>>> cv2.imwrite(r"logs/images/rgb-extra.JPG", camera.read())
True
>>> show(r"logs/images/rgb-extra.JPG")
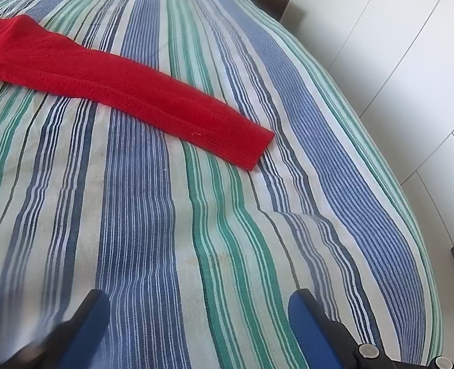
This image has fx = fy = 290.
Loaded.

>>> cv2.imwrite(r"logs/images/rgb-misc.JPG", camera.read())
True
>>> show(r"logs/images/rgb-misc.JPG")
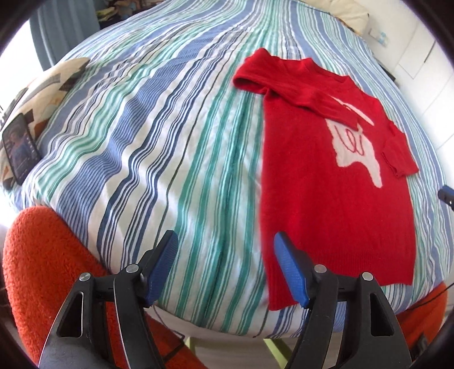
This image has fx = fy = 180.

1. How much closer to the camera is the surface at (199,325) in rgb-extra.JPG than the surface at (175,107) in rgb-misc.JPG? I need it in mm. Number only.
89
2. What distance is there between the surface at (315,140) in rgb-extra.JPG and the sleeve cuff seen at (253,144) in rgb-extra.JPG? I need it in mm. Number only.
84
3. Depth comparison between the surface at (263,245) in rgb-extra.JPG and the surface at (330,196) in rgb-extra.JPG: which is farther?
surface at (330,196) in rgb-extra.JPG
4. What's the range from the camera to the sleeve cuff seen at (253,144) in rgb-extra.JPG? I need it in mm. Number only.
286
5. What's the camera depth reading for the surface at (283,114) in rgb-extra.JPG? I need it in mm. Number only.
337
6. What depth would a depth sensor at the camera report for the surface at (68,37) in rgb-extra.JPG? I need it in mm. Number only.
340
